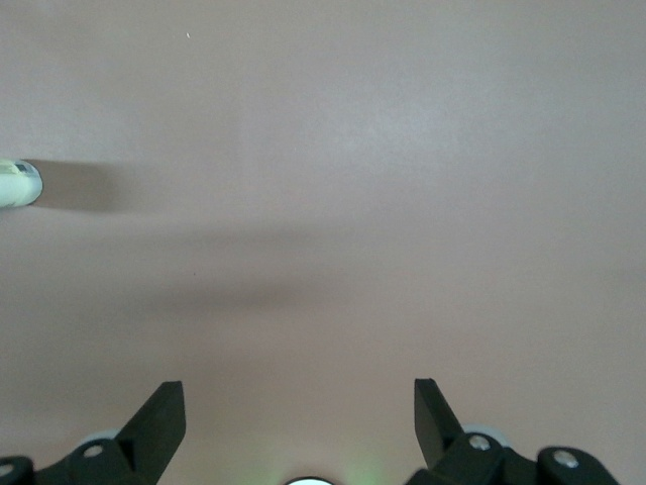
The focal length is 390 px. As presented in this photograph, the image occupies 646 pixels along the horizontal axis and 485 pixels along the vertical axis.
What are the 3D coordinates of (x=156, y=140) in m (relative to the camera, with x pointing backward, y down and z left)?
(-0.599, -0.159, 0.259)

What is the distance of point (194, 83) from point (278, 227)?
25.0 centimetres

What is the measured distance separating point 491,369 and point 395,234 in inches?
11.41

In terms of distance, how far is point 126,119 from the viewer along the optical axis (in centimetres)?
59.3

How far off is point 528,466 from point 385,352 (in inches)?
22.65

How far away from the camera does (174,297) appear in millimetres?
646

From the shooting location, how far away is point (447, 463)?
0.10 metres

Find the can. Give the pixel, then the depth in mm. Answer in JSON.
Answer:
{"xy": [19, 184], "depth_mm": 559}

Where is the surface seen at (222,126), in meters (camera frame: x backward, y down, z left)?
(-0.594, -0.179, 0.157)

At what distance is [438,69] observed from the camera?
1.884ft

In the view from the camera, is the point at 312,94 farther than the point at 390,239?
No

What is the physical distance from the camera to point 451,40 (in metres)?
0.57

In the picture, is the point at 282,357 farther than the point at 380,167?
Yes

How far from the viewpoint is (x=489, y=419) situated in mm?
683

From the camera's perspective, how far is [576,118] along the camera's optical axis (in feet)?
1.92

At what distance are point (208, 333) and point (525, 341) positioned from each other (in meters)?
0.54

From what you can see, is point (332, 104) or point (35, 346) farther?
point (35, 346)

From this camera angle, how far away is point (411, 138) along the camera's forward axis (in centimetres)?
59.4
